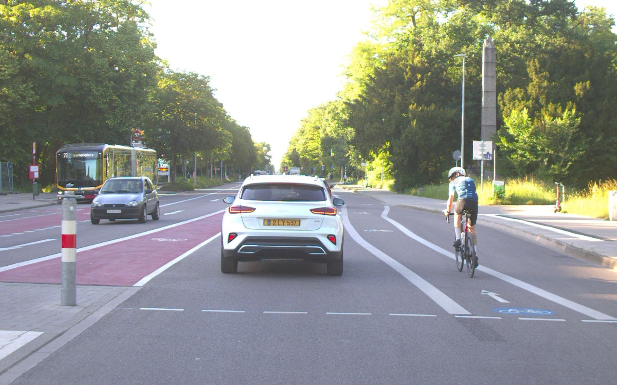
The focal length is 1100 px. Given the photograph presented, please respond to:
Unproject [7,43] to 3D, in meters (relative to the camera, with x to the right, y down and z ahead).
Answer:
(-19.97, -9.63, 73.53)

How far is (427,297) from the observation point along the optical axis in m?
13.8

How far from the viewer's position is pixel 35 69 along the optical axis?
245ft

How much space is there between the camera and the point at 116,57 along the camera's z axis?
7614 cm

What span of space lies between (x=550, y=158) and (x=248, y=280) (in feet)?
219

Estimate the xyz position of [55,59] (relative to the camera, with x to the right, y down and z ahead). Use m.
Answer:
(-16.87, -8.67, 74.09)

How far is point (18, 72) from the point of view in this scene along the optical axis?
71.4 metres

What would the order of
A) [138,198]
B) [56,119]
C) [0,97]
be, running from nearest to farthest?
[138,198]
[0,97]
[56,119]

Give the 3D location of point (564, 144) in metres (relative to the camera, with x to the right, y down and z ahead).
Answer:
(18.56, -3.12, 79.09)

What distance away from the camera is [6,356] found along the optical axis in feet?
29.2

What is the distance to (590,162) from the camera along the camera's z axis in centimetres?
7905

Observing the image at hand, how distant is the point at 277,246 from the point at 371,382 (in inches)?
281

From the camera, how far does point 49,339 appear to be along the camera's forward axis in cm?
987

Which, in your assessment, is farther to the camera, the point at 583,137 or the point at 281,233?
the point at 583,137

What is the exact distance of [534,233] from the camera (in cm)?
2854

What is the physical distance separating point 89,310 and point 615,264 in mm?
11350

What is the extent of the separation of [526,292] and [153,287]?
502 centimetres

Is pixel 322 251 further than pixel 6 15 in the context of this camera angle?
No

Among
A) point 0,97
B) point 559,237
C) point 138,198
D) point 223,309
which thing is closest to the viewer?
point 223,309

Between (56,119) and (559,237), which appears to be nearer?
(559,237)

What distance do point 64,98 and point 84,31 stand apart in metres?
5.29

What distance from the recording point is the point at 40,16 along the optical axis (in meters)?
72.7

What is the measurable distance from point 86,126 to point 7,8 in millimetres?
9749
